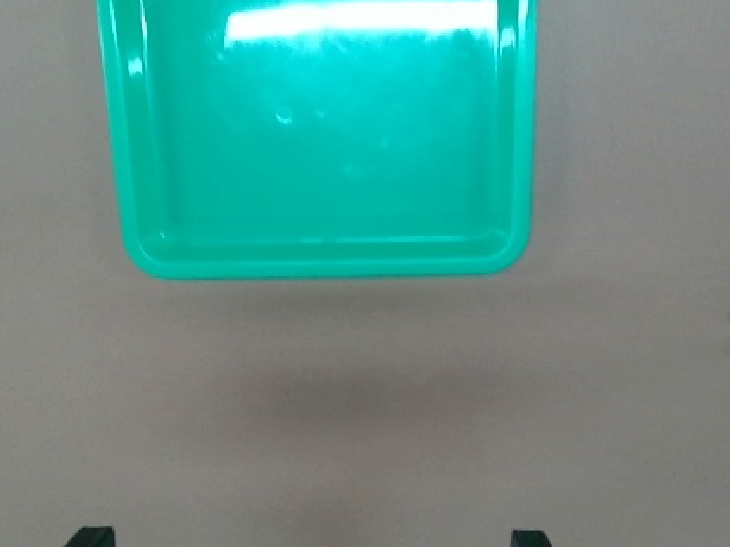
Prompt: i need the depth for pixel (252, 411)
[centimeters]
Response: The camera is 60.6 centimeters from pixel (252, 411).

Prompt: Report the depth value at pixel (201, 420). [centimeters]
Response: Looks like 61.0 centimeters.

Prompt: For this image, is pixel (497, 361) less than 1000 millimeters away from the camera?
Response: Yes.

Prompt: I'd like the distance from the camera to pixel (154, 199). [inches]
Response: Roughly 22.0 inches.

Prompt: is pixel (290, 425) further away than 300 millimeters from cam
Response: Yes.

